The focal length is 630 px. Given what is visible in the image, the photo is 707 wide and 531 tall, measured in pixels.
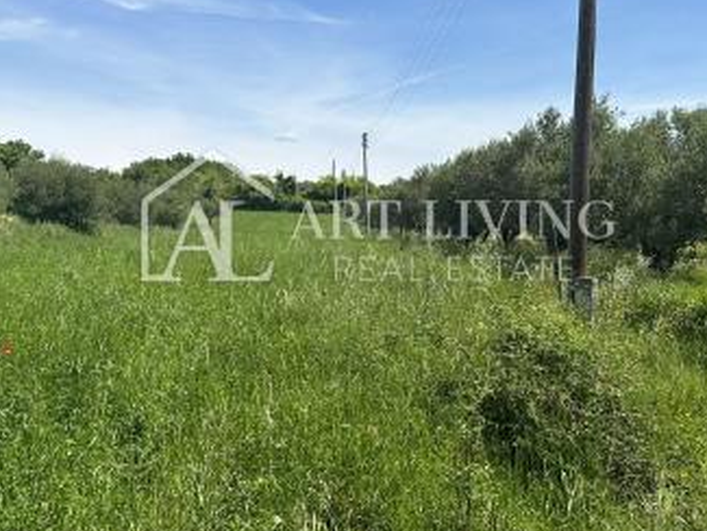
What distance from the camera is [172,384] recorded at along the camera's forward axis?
5.21 metres

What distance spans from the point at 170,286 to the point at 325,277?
8.75 ft

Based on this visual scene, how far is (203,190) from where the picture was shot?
39.4 metres

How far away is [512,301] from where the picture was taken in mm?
8158

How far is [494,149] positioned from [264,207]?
39.6 metres

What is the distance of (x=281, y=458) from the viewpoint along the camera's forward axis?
423 cm

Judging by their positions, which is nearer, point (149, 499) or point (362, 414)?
point (149, 499)

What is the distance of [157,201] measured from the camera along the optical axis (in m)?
31.0

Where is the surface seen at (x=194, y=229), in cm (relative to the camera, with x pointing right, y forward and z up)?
(-633, 2549, 152)

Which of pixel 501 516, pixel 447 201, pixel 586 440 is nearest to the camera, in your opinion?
pixel 501 516

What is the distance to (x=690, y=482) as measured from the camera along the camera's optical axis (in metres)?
4.02

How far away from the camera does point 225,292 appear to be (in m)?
9.55

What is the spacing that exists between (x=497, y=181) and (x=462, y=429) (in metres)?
18.4

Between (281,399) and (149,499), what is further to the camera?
(281,399)

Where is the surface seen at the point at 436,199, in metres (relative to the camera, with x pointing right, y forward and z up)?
(3.83, 28.66, 3.12)

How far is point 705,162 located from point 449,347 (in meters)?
8.29

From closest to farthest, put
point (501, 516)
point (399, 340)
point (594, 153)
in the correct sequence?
1. point (501, 516)
2. point (399, 340)
3. point (594, 153)

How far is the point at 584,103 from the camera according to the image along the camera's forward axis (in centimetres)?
748

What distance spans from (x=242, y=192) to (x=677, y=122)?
4568 cm

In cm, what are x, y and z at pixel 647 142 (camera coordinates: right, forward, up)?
(739, 1532, 311)

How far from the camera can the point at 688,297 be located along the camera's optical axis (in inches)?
406

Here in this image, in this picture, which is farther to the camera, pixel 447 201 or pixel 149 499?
pixel 447 201

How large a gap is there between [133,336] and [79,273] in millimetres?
5002
